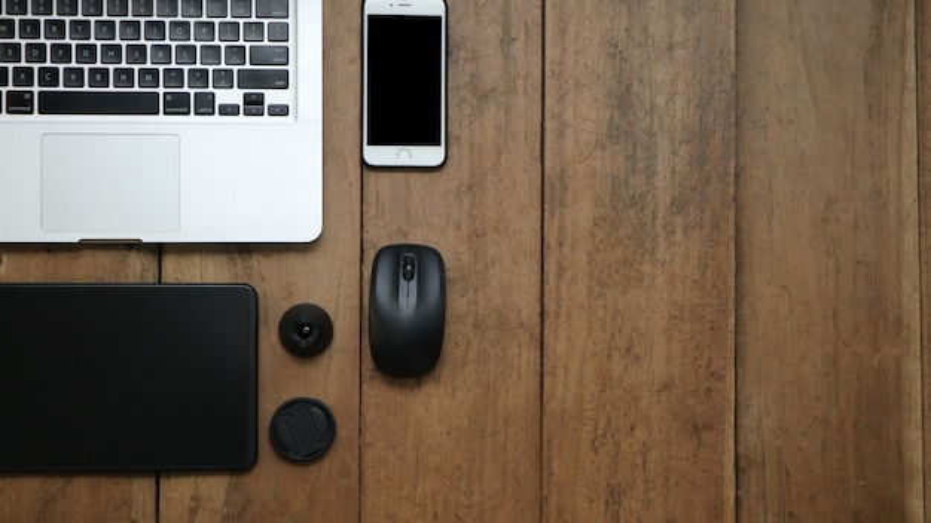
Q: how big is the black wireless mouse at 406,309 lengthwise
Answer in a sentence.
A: The object referred to as the black wireless mouse at 406,309 is roughly 10.0 centimeters long.
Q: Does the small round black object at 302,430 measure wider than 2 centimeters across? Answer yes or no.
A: Yes
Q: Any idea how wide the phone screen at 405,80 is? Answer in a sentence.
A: In reality, the phone screen at 405,80 is 5.9 centimeters wide.
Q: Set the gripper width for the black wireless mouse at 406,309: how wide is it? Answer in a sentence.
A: The black wireless mouse at 406,309 has a width of 5.8 centimeters.
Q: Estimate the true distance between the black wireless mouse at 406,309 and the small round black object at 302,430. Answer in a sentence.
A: The Euclidean distance from the black wireless mouse at 406,309 to the small round black object at 302,430 measures 13.6 centimeters.
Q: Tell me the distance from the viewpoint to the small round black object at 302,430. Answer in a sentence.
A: Measured from the camera, the small round black object at 302,430 is 84.7 centimeters away.
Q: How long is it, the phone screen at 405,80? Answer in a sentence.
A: The longest side of the phone screen at 405,80 is approximately 10.2 centimeters.
